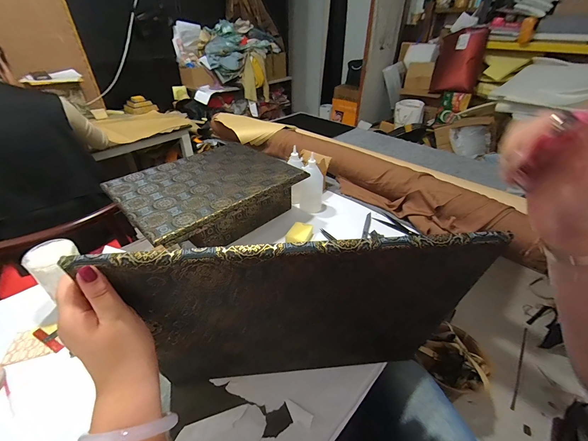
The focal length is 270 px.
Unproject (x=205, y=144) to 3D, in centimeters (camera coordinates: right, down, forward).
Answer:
(-65.7, -57.0, 204.3)

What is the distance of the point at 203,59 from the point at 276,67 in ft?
2.056

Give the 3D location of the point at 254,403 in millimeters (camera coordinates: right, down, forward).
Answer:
(-68, 312, 467)

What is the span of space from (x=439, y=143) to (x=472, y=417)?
5.833 ft

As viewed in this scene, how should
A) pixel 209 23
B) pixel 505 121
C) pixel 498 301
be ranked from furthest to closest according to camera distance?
pixel 209 23 → pixel 505 121 → pixel 498 301

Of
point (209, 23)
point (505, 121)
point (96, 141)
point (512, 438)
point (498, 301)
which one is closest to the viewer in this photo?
point (512, 438)

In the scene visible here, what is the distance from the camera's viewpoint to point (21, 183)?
1.007 meters

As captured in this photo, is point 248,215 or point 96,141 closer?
point 248,215

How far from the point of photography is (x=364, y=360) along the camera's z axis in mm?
510

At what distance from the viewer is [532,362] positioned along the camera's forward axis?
116.8 centimetres

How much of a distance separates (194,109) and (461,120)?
198.1cm

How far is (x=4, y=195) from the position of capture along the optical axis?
0.982 metres

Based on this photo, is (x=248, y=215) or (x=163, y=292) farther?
(x=248, y=215)

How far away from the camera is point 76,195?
1.124m

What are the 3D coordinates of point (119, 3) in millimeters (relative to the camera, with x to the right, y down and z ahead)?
(-1048, -1304, 1648)

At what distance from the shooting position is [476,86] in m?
2.072

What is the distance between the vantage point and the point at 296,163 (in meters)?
0.906

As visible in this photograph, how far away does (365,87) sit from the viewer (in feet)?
8.462

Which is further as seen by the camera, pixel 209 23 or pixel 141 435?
pixel 209 23

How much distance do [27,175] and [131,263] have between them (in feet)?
3.765

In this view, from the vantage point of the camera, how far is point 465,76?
6.689 feet

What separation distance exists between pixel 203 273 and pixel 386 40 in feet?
9.281

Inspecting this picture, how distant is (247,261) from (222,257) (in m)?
0.025
